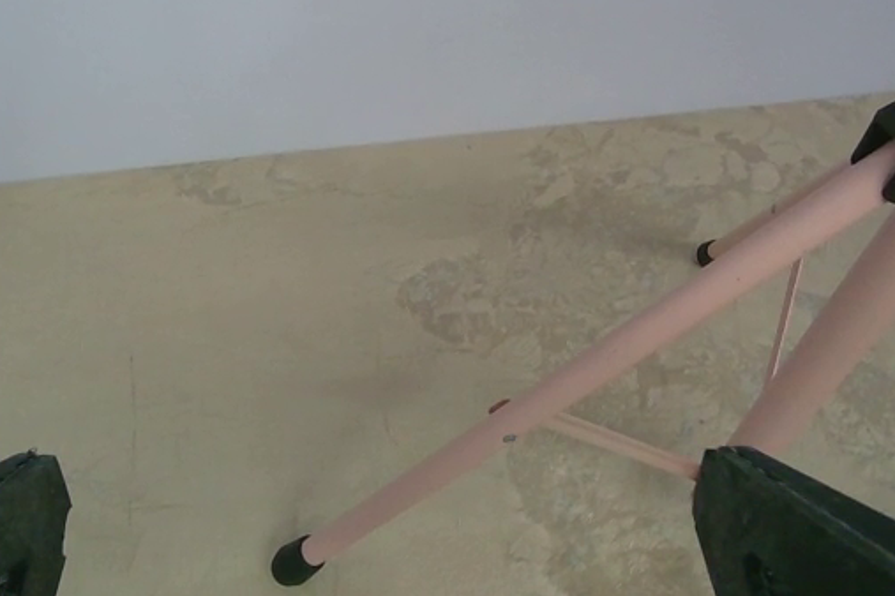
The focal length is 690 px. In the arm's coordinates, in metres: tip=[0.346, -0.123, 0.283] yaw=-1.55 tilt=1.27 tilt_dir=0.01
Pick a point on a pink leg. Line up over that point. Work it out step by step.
Pink leg: pixel (892, 268)
Spot straight below the gripper: below the picture
Error right in the picture ≈ 0.160 m
Error up in the picture ≈ 0.102 m
Picture right, in the arm's axes = (cos(yaw), sin(yaw)) = (cos(-1.55), sin(-1.55)) = (0.021, -1.000)
Picture up, in the arm's axes = (-sin(yaw), cos(yaw)) = (1.000, 0.021)
Move = error right * picture right + error up * picture up = 0.160 * (0.021, -1.000) + 0.102 * (1.000, 0.021) = (0.105, -0.158) m
New position = tip + move = (0.346, -0.123) + (0.105, -0.158) = (0.451, -0.281) m
Distance to move = sqrt(0.105^2 + (-0.158)^2) = 0.190 m
Lined up before moving (within 0.02 m)? 0.190 >= 0.02, so no
